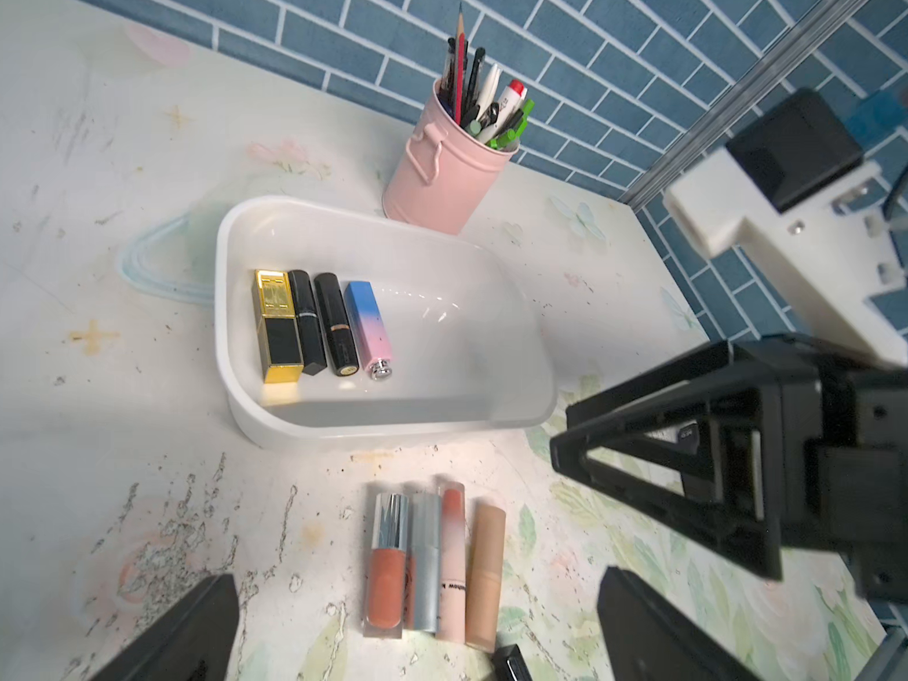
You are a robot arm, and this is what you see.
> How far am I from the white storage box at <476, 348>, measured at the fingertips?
0.295 m
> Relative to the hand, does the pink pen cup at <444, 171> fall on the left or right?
right
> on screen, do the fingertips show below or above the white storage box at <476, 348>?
below
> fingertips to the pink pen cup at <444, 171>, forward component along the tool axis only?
0.323 m
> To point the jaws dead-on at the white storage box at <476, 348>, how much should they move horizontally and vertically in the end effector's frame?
right 0.058 m, then down 0.076 m
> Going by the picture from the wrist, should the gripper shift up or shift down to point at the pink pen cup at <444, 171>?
up
